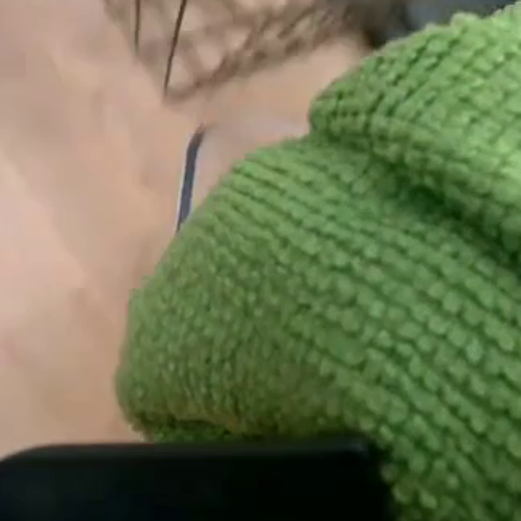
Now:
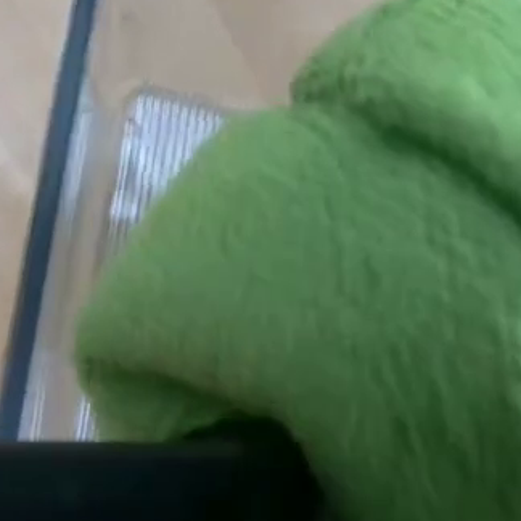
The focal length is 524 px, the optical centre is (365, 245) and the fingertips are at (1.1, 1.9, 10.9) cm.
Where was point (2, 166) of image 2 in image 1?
[86, 284]
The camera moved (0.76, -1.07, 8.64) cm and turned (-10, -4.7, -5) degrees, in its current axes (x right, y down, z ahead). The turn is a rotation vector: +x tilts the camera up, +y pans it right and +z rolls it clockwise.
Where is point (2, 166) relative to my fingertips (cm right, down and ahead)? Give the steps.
In image 1: (86, 284)
Lens distortion: small
With the camera's turn undone = (86, 284) rotated by (10, 4.7, 5) degrees = (139, 171)
Disparity in x = 139 − 2 = 137 px
Pixels from centre = 139 − 365 = -226 px
Depth = (focal length × move right − pixels from centre × move ahead) / disparity = (524 × 0.76 − (-226) × 8.64) / 137 = (398.24 − (-1952.64)) / 137 = 2350.88 / 137 = 17.2 cm
Right of the camera ≈ -12.1 cm
Down from the camera ≈ -2.6 cm
From the fingertips = (right, down, depth) − fingertips = (-12.1, -2.6, 17.2) − (1.1, 1.9, 10.9) = (-13.2, -4.5, 6.3) cm
Is that point where the fingertips would close? no
